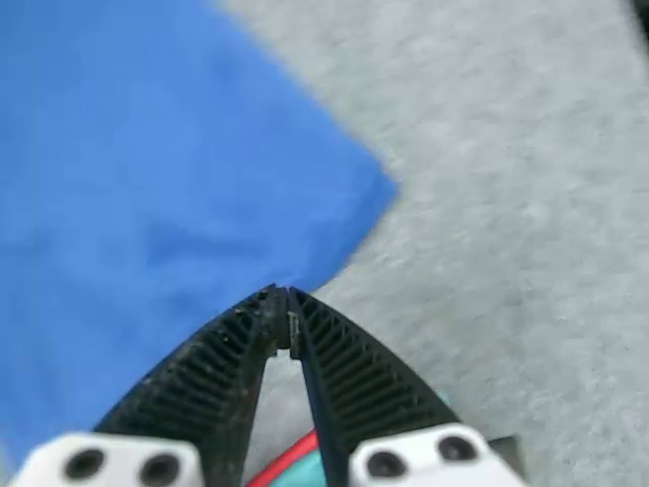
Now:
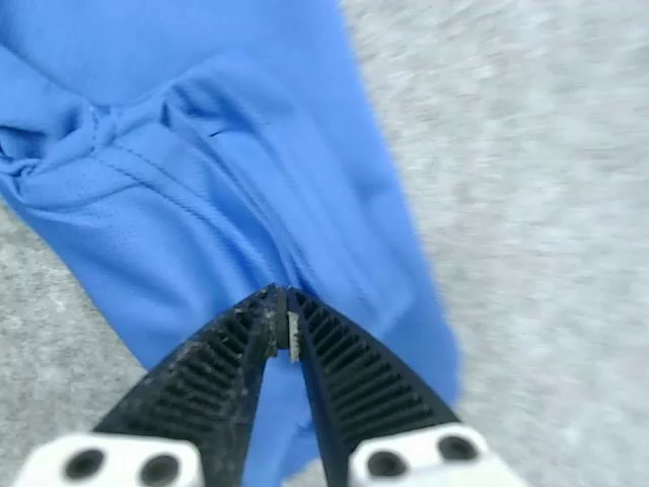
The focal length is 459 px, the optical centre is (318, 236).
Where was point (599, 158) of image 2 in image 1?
out of view
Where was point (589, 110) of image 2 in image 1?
out of view
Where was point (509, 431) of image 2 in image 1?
[490, 222]
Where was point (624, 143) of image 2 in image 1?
out of view
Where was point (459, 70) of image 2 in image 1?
out of view
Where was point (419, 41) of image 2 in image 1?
out of view
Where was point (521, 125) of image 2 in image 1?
out of view
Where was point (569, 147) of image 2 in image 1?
out of view
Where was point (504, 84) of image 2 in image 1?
out of view
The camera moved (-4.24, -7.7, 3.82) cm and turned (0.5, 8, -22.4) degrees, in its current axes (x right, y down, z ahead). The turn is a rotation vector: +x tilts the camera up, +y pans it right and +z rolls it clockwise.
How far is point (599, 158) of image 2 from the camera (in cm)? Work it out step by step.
In image 1: out of view, so can't triangulate
Depth: about 21.2 cm
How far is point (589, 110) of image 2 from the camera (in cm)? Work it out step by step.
In image 1: out of view, so can't triangulate
Depth: about 20.4 cm
